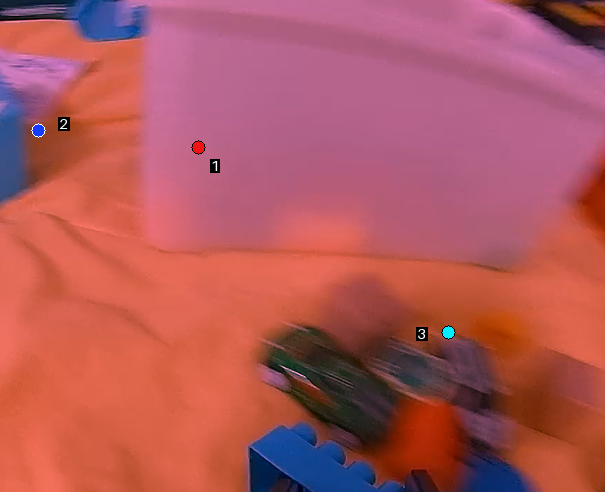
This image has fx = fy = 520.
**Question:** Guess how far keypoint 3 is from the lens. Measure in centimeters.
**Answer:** Its depth is about 26 centimetres.

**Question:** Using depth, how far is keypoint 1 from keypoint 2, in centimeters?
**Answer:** It's about 16 centimetres.

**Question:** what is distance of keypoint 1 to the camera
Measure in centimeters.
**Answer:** Roughly 23 centimetres.

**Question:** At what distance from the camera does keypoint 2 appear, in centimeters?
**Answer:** I'd estimate 31 centimetres.

